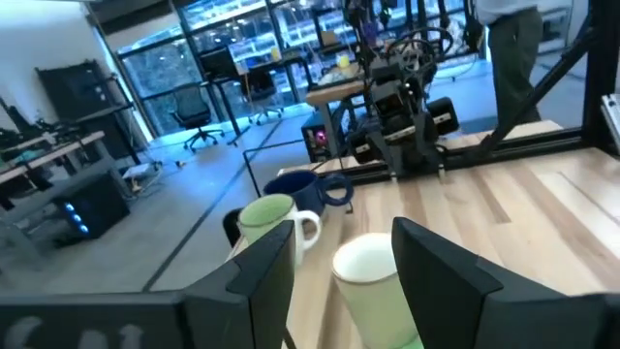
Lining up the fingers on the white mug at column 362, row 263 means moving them 47 mm to the right and 162 mm down.
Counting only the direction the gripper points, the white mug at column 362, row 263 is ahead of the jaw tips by 212 mm.
